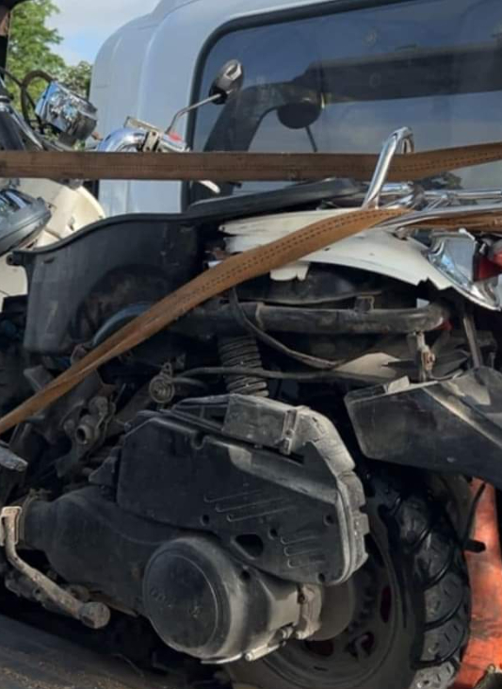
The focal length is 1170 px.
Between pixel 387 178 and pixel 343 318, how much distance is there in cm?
38

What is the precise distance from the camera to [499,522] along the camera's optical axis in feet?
11.0

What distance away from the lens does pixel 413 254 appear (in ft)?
8.62

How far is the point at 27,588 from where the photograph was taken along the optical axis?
3.19 meters

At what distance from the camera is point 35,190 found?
3.89 m

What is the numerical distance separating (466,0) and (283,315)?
1543 millimetres

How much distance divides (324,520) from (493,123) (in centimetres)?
160

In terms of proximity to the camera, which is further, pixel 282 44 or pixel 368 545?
pixel 282 44

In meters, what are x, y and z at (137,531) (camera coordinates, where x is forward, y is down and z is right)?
(2.92, 0.46, -0.28)

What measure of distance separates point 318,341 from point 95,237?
2.39 ft

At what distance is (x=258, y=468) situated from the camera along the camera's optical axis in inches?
105

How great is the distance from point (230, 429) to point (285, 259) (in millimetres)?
415

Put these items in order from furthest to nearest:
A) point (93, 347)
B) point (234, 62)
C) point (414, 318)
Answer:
1. point (234, 62)
2. point (93, 347)
3. point (414, 318)

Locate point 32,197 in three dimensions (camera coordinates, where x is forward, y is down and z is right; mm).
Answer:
(3741, -477, -710)

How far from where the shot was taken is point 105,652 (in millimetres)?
3672

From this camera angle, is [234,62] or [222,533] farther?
[234,62]

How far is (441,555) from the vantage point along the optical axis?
2.82m

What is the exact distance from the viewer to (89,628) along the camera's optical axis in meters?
3.68

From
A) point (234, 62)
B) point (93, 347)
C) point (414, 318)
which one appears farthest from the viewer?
point (234, 62)

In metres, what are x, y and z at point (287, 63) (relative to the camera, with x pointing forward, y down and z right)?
(4.23, -1.03, 0.14)

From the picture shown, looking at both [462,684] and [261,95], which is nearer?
[462,684]

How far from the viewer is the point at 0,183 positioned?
388 cm

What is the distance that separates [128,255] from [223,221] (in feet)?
1.06
